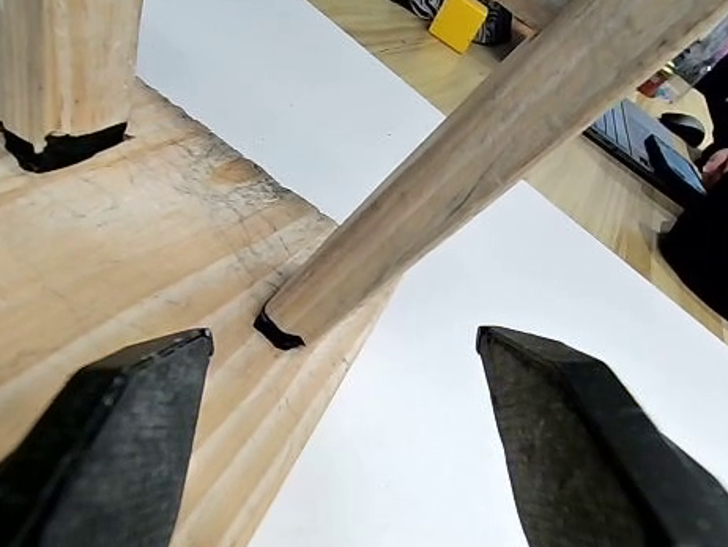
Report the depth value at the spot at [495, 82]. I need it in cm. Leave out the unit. 10.4
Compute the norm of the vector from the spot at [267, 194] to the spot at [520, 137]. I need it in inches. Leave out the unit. 4.5
